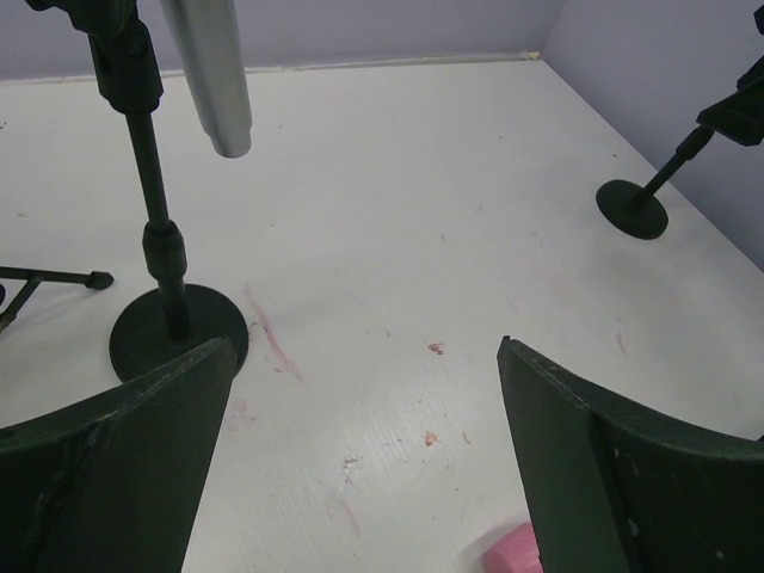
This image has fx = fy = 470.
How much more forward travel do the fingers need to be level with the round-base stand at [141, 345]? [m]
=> 0.126 meters
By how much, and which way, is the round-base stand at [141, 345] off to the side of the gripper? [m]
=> left: 0.190 meters
